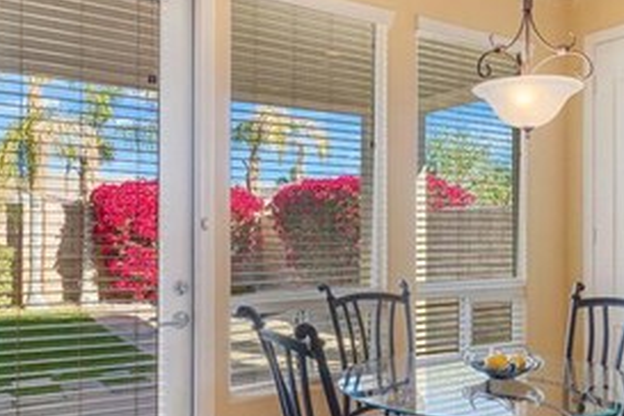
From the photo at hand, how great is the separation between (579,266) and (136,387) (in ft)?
8.74

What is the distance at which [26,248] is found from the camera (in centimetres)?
264

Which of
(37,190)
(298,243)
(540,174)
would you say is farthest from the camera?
(540,174)

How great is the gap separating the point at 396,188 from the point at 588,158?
137 centimetres

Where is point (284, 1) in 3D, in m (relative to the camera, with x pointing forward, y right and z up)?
(3.17, -0.11, 0.97)

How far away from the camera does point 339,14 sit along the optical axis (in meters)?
3.30

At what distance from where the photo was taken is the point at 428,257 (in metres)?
3.55

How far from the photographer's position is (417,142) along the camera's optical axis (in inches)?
138

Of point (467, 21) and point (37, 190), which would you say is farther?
point (467, 21)

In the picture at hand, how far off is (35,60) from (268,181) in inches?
41.4

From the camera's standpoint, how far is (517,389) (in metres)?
2.21

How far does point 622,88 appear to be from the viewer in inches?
146

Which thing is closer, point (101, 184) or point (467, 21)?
point (101, 184)

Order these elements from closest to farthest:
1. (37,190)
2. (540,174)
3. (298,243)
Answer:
1. (37,190)
2. (298,243)
3. (540,174)

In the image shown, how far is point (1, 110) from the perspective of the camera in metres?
2.62

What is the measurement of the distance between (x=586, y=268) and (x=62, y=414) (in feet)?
9.67

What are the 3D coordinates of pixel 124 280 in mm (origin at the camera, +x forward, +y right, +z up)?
(2805, -752, -301)

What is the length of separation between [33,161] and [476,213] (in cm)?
229

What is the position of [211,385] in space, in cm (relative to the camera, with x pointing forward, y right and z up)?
(291, -42, -77)

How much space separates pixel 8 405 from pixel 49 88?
4.00 ft

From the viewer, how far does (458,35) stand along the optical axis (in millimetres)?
3650

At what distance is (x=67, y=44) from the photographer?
2734 millimetres

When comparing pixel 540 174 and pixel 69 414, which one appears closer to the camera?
pixel 69 414
